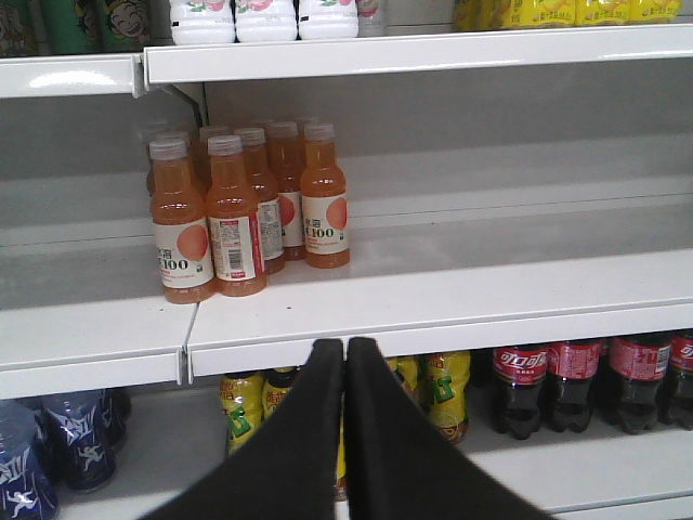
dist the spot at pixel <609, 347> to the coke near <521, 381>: 15.6 cm
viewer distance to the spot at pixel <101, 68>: 46.3 cm
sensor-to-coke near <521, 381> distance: 80.6 cm
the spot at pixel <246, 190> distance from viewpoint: 65.7 cm
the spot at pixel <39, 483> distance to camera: 70.3 cm
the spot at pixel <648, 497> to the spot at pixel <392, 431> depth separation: 65.8 cm
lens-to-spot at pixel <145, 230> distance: 87.1 cm
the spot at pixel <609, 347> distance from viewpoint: 83.6 cm
